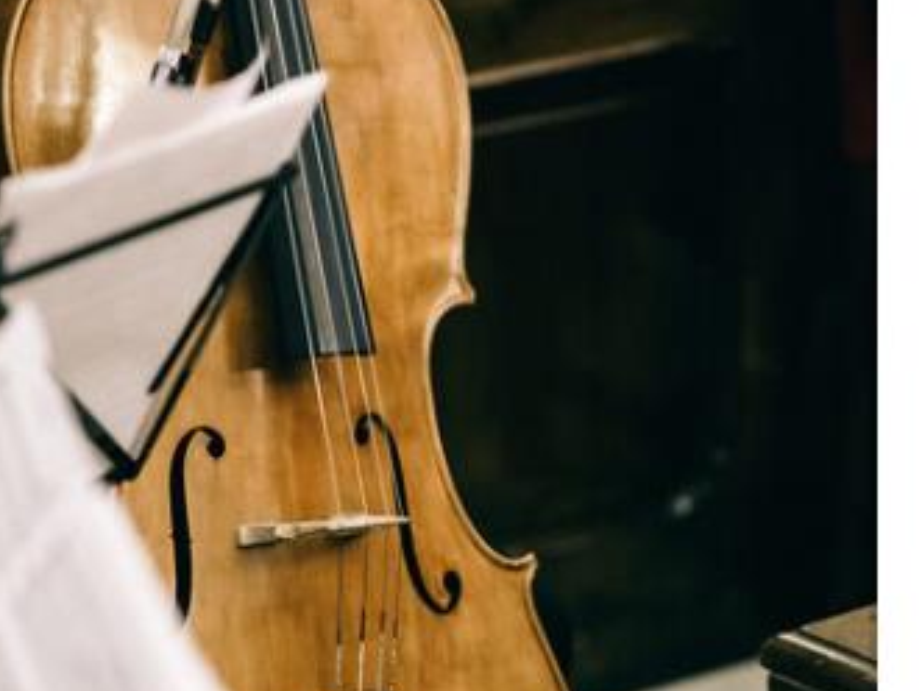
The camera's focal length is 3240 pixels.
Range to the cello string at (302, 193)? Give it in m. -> It's 1.806 meters away.
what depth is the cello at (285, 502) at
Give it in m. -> 1.789 meters, roughly.
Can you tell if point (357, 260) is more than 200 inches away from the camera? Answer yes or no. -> no
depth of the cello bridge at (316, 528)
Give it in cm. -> Around 179.1 centimeters.
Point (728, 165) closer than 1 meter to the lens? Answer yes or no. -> no
